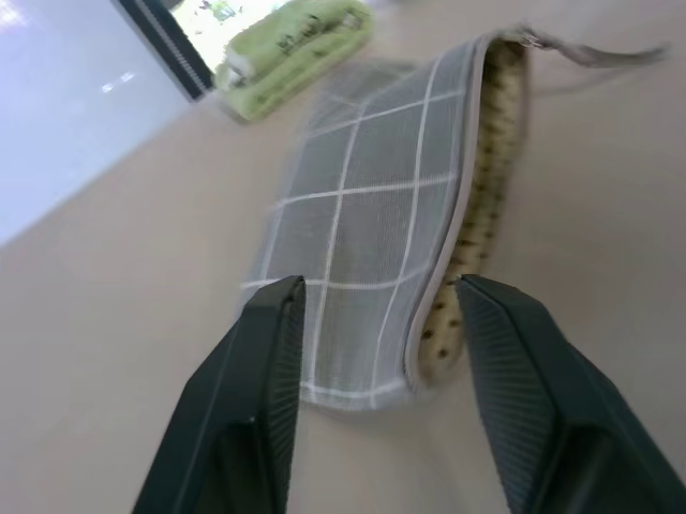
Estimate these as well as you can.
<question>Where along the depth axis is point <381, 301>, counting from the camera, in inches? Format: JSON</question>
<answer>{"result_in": 5.7}</answer>
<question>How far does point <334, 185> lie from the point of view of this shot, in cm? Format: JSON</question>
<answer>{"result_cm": 19.5}</answer>
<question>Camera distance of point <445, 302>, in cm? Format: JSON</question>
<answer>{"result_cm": 13.2}</answer>
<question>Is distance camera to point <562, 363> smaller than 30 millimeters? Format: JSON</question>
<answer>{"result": false}</answer>
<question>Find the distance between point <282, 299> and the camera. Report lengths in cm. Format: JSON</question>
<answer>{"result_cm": 8.1}</answer>
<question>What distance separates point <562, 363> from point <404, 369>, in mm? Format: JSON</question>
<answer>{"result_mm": 60}</answer>
